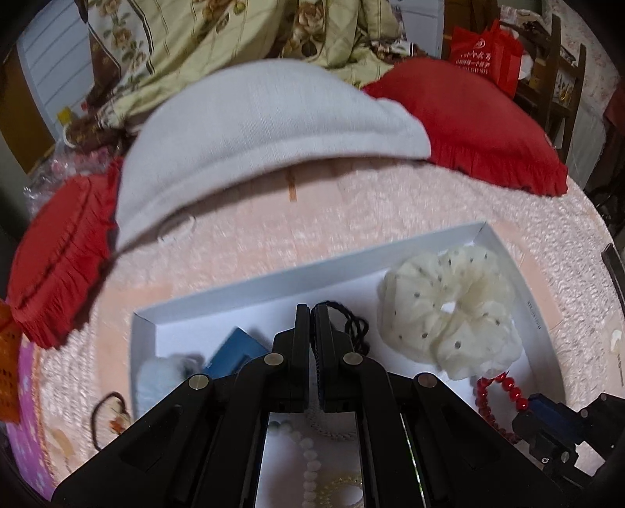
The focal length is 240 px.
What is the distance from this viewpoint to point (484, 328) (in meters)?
0.123

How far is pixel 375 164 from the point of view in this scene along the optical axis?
0.266 metres

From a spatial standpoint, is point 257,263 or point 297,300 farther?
point 257,263

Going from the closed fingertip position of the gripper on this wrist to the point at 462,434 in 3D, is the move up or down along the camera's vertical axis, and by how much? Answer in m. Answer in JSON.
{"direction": "down", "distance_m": 0.016}

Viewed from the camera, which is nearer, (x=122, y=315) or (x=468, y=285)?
(x=468, y=285)

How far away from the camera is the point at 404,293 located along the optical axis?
15.6cm

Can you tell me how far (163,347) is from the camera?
0.595 feet

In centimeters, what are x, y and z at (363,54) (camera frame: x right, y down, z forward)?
(18.4, -67.8, 58.2)

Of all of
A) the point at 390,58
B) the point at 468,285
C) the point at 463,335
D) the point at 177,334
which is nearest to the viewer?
the point at 463,335

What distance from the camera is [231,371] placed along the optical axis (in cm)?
14.4

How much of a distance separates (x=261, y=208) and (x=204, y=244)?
0.240 ft

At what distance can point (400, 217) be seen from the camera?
0.756 feet

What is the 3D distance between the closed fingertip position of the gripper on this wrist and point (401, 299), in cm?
6.9

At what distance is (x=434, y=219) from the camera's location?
22.5 centimetres

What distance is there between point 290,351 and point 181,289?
174 millimetres

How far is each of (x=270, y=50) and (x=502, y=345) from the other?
80.5cm

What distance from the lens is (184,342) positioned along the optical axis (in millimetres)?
183

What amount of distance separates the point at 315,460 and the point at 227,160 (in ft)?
0.889

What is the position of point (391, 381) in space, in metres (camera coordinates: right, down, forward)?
(0.028, 0.042, 0.070)

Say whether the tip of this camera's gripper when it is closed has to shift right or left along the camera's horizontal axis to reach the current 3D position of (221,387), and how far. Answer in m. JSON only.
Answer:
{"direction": "left", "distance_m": 0.029}

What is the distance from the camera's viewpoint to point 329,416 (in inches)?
5.57

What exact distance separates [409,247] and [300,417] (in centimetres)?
15.5

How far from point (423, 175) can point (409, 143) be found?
0.045 metres

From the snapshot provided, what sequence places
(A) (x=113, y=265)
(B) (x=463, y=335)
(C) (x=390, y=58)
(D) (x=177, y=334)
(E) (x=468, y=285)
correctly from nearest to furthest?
(B) (x=463, y=335) < (E) (x=468, y=285) < (D) (x=177, y=334) < (A) (x=113, y=265) < (C) (x=390, y=58)

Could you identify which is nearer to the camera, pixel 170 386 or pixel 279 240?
pixel 170 386

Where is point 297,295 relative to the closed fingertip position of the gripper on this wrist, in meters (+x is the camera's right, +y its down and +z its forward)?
(-0.009, -0.002, 0.067)

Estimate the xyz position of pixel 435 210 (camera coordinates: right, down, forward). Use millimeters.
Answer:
(135, -49, 229)
